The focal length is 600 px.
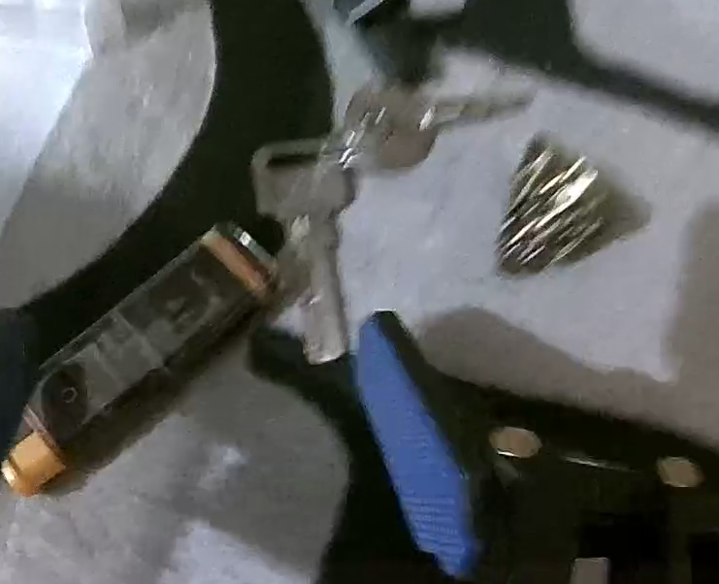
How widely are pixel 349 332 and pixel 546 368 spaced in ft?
0.170

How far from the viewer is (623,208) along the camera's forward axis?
16.8cm

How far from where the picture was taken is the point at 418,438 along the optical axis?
0.304 ft

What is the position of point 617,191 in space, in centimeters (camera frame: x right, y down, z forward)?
(8.0, -2.6, 17.0)

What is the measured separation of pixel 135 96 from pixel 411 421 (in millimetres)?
128

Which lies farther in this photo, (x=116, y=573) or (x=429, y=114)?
(x=429, y=114)

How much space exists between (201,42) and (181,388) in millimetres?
109

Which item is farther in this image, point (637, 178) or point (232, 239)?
point (637, 178)

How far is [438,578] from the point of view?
127 mm

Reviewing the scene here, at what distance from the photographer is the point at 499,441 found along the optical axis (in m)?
0.087

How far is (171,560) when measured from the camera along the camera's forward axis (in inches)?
4.78

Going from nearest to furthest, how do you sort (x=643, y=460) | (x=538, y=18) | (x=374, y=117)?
(x=643, y=460) → (x=374, y=117) → (x=538, y=18)

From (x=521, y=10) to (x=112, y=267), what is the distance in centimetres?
16.2

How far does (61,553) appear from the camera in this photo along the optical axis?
117 mm

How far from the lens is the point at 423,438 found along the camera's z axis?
9.1 cm

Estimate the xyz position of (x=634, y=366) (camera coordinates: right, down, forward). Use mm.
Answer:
(75, 23, 151)

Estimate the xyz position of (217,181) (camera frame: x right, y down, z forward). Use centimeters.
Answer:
(-3.8, -3.0, 15.6)

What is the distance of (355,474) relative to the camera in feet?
0.441

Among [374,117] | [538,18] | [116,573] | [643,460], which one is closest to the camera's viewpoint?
[116,573]

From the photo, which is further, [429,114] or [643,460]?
[429,114]

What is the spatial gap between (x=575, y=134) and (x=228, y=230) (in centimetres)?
11.1

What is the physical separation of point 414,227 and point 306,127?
0.043m

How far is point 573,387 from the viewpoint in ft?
0.482
